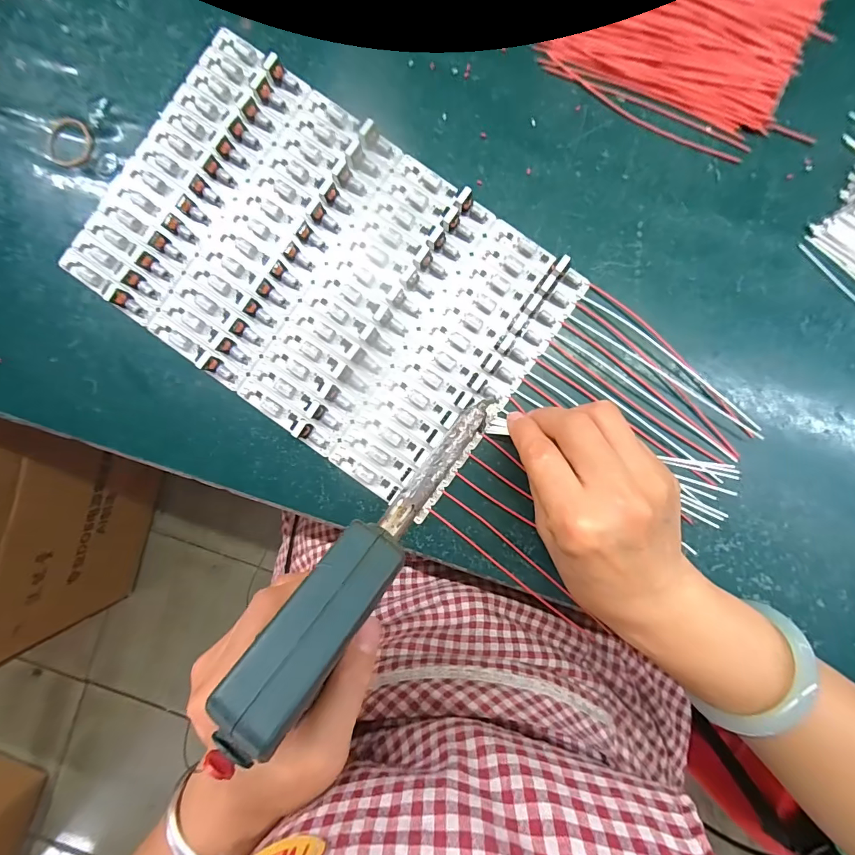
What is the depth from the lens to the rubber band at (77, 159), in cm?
27.9
